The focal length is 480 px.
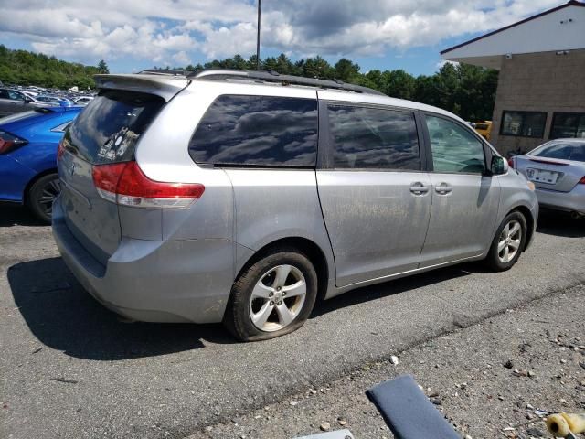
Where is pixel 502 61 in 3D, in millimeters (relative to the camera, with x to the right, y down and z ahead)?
(9406, -7070, 21625)

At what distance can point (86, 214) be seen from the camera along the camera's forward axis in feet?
10.4

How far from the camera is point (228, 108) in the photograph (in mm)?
3080

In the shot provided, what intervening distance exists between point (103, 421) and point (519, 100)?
22.5 meters

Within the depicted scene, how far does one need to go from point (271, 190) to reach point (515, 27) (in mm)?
21405

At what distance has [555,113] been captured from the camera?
64.5 feet

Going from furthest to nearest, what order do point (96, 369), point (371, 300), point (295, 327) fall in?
point (371, 300)
point (295, 327)
point (96, 369)

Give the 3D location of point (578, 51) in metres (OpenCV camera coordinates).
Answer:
(11.14, -6.54, 18.81)

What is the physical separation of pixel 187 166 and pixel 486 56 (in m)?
22.2

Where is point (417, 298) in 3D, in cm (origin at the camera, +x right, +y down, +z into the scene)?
(113, 72, 438)

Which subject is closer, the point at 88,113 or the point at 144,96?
the point at 144,96

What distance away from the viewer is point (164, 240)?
2.79m

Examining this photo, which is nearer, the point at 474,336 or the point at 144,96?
the point at 144,96

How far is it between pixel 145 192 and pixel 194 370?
1144 millimetres

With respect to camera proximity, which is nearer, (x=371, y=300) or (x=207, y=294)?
(x=207, y=294)

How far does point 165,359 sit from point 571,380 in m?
2.67

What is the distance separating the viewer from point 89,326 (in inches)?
135

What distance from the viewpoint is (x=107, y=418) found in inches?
99.1

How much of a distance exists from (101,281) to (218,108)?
1275 millimetres

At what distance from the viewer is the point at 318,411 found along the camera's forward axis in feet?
8.92

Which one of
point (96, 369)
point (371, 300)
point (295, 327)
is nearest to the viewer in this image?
point (96, 369)

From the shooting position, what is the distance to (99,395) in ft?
8.84

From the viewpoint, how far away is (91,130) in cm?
338
